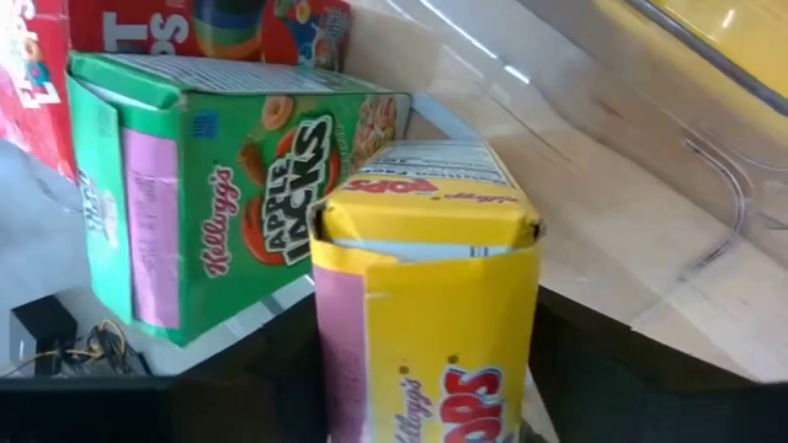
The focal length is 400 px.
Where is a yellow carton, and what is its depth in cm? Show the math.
Position in the image: (424, 326)
Edges: (314, 275), (538, 275)
Size in the image = 538 - 314 = 224 px
Real size ~ 3.9 cm
Depth = focal length * real size / size in the image = 400 * 3.9 / 224 = 7.0 cm
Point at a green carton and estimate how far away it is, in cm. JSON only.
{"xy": [197, 196], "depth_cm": 9.5}
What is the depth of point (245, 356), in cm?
6.5
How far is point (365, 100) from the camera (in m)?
0.15
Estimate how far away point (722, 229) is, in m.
0.15
